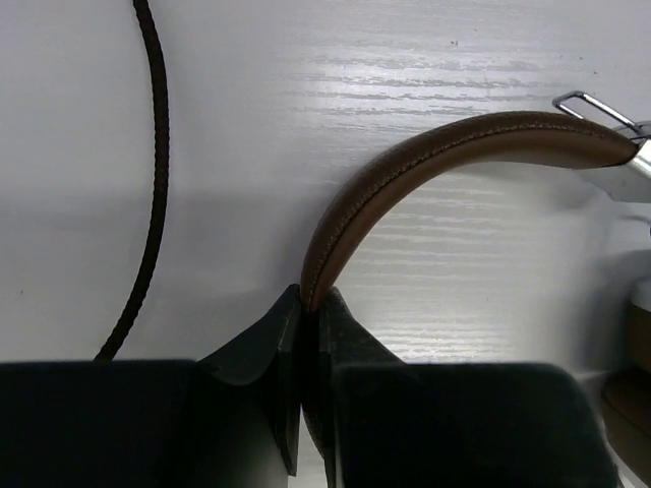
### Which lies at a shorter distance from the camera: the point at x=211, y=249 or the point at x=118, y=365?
The point at x=118, y=365

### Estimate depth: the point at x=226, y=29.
12.9 centimetres

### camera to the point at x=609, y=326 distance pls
16.3 centimetres

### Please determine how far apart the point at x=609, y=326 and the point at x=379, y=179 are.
12.5 centimetres

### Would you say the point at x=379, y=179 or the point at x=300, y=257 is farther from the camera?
The point at x=300, y=257

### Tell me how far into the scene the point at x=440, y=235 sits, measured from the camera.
14.9 centimetres

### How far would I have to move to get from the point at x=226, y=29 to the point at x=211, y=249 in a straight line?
7.3 centimetres

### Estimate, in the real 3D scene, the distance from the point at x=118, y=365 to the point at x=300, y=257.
11.2 centimetres

